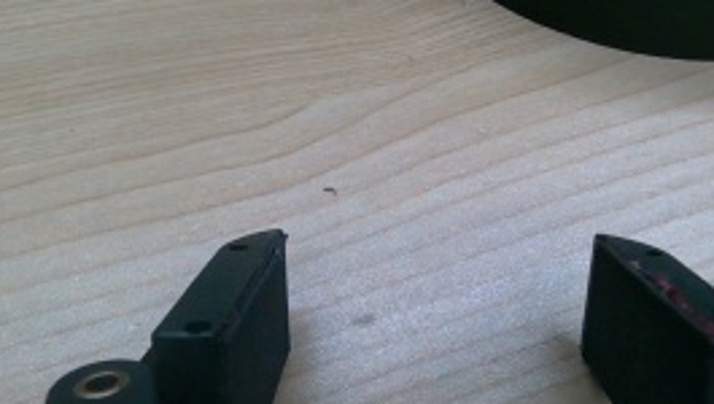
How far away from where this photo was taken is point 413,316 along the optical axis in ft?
0.356

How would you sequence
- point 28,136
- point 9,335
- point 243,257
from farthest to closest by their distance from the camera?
point 28,136
point 9,335
point 243,257

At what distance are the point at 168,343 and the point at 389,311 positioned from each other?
5.2 centimetres

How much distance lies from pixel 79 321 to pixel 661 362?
0.099 meters

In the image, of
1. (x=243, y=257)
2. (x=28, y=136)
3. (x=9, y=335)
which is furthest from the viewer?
(x=28, y=136)

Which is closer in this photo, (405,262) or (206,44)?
(405,262)

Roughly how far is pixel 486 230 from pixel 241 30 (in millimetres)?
83

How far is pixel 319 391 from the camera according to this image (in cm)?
10.1

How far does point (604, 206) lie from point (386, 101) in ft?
0.179

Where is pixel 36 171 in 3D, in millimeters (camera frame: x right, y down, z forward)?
(-70, -7, 130)

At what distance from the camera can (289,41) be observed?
0.152 m

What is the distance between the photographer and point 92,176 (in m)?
0.129

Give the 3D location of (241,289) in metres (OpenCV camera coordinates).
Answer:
(-0.015, 0.011, 0.075)

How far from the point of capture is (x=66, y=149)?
0.437 ft

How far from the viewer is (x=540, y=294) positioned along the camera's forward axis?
0.110m

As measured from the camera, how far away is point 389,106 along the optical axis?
5.45 inches

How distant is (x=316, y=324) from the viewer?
0.108m

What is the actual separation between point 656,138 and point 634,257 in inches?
2.44

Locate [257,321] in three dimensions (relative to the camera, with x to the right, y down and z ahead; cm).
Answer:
(-1.3, 1.6, 7.7)

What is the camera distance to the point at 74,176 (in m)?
0.129

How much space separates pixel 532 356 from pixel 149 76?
10.9 cm

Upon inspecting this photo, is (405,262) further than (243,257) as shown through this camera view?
Yes
